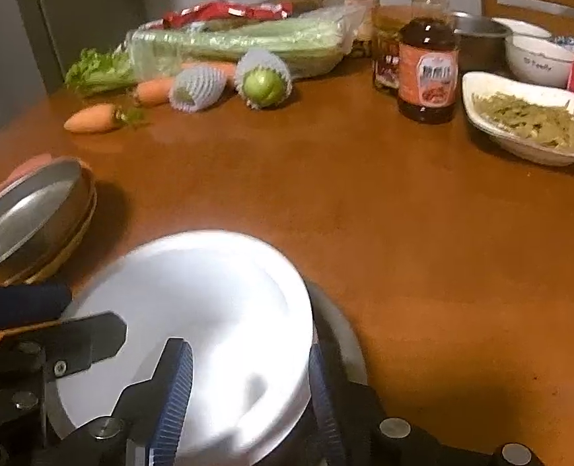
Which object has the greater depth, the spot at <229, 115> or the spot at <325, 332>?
The spot at <229, 115>
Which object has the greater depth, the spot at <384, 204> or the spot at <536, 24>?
The spot at <536, 24>
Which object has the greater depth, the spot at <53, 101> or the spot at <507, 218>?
The spot at <53, 101>
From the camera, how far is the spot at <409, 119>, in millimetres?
398 mm
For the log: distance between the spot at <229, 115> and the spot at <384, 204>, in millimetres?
221 mm
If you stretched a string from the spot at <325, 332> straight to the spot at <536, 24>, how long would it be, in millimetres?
1289 mm
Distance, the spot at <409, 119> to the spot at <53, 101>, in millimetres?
547 mm
